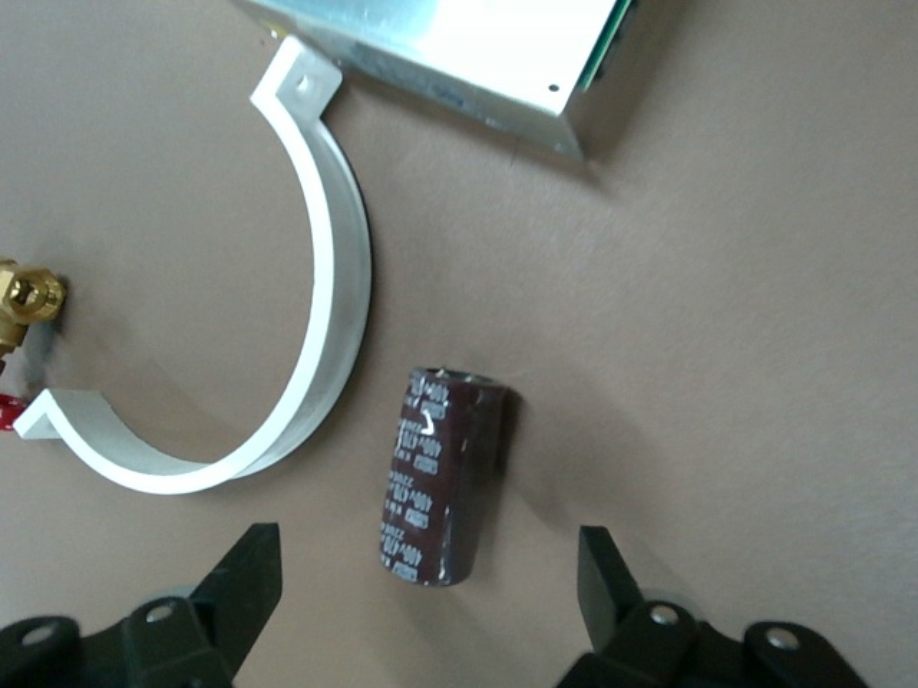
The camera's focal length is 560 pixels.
From the viewpoint of someone looking back toward the camera, is the dark brown capacitor right of the brass fitting? No
To move the view from the brass fitting over to the dark brown capacitor, should the frame pan left or right? Right
A time-of-flight sensor at the camera times light round trips. Which gives the longer round trip: the brass fitting or the dark brown capacitor? The brass fitting
If you set aside whichever of the brass fitting and the dark brown capacitor is farther from the camera, is the brass fitting what remains? No
After rotating the image 180 degrees, would the brass fitting be shown lower than the dark brown capacitor? Yes
Of the two upright gridlines in a rule-of-thirds overlay, which one, right or left, is more distant from the white curved clamp? Right
